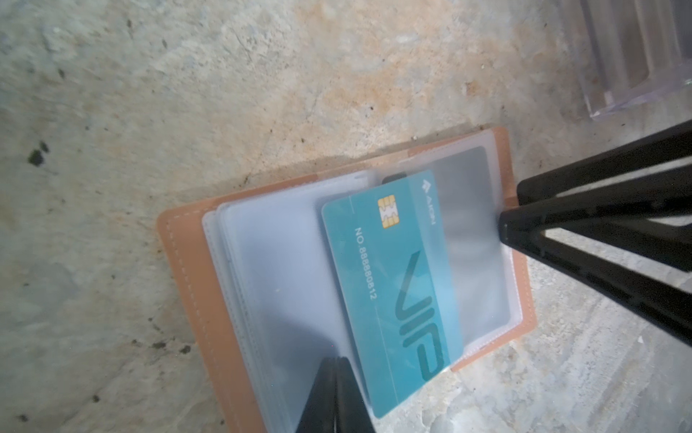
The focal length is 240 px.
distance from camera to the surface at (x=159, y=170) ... 3.2 in.
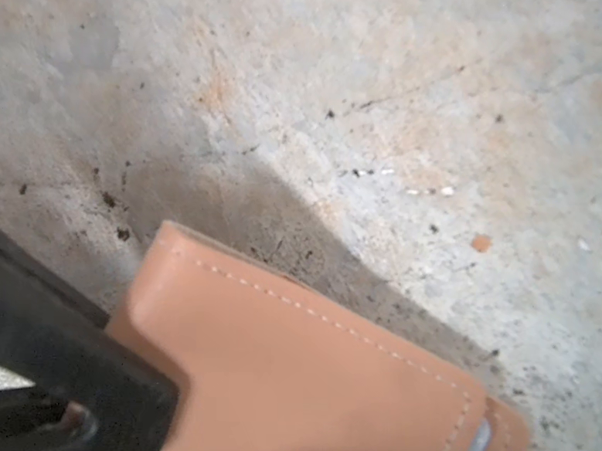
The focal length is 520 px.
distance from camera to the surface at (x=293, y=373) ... 3.6 in.
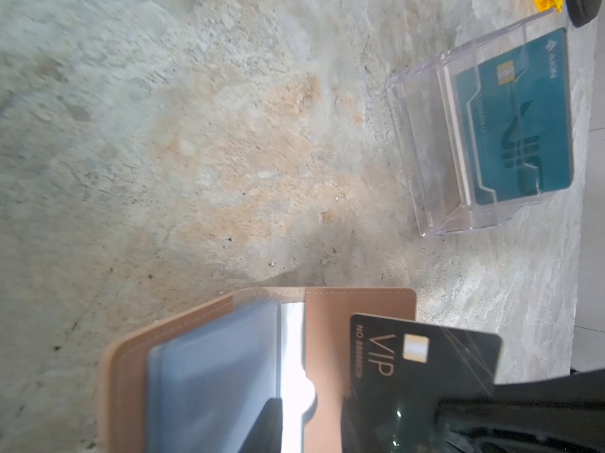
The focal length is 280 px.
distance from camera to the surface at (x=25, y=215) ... 3.6 in.
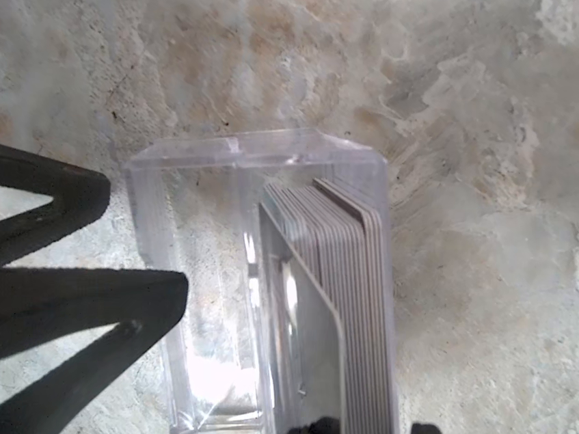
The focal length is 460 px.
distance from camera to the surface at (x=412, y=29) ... 5.8 in.
